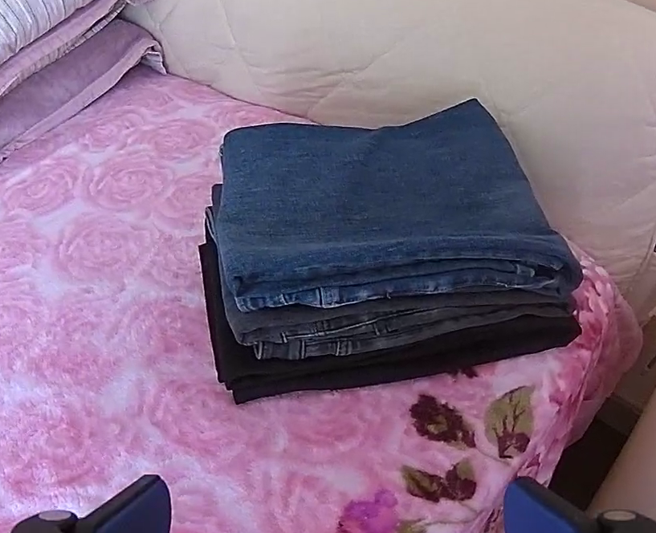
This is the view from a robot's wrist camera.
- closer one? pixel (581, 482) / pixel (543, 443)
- Pixel (543, 443).
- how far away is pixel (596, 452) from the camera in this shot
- 96.6 cm.
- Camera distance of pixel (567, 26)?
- 60.4 cm.
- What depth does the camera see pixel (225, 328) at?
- 52.5 cm.
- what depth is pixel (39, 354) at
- 55.0 cm.
